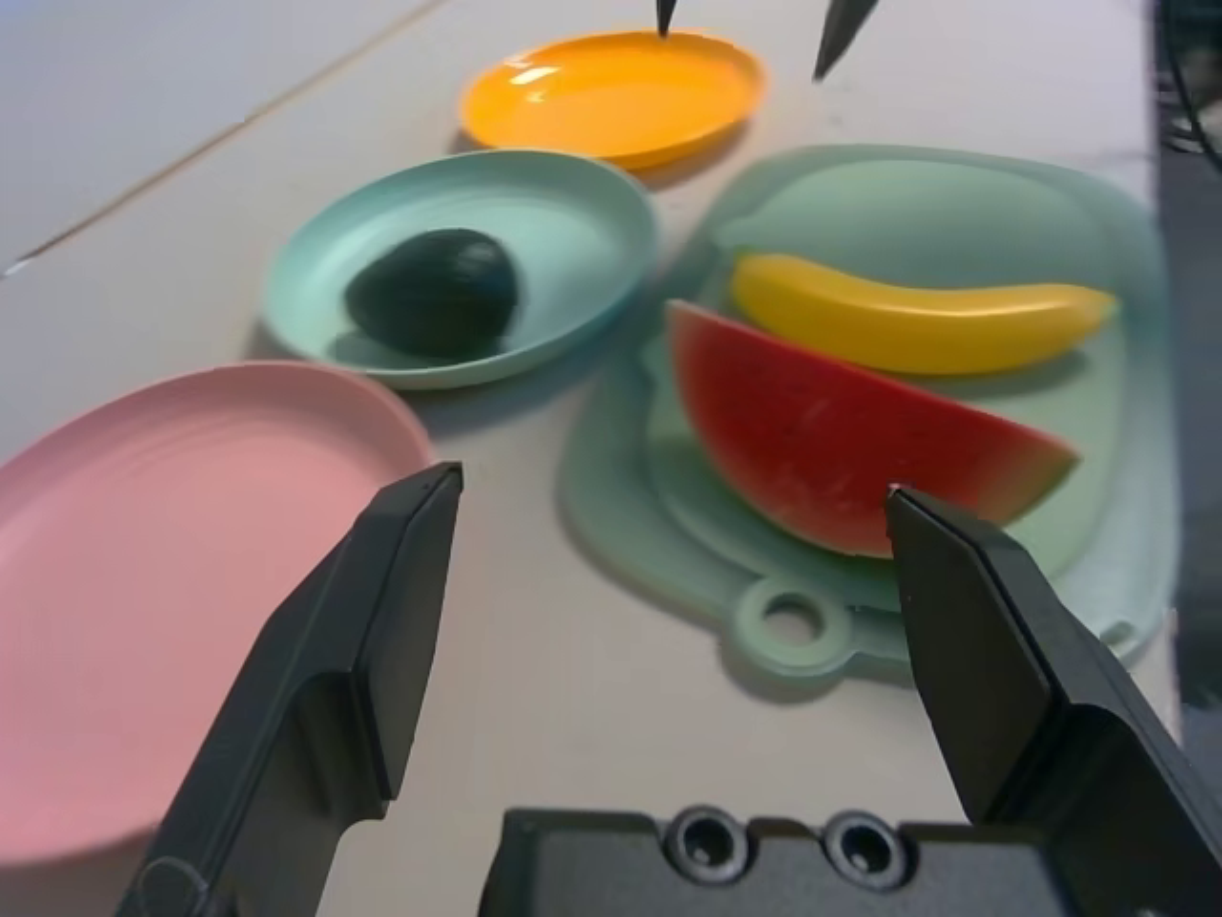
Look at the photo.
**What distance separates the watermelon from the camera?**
22.3cm

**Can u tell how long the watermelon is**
10.6cm

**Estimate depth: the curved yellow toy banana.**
29.1cm

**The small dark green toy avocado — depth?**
30.6cm

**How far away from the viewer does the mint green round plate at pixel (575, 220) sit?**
40.7cm

